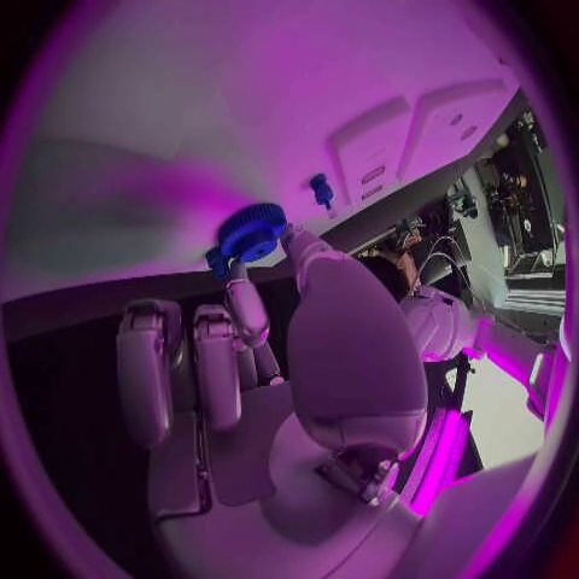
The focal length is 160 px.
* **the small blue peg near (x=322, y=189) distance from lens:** 0.11 metres.
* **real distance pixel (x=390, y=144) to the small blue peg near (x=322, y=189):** 0.06 metres.
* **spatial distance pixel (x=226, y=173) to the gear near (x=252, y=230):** 0.05 metres.
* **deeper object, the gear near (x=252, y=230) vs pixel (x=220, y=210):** The gear near (x=252, y=230).
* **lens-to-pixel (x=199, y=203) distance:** 0.08 metres.
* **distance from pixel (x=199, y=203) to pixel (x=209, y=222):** 0.02 metres.
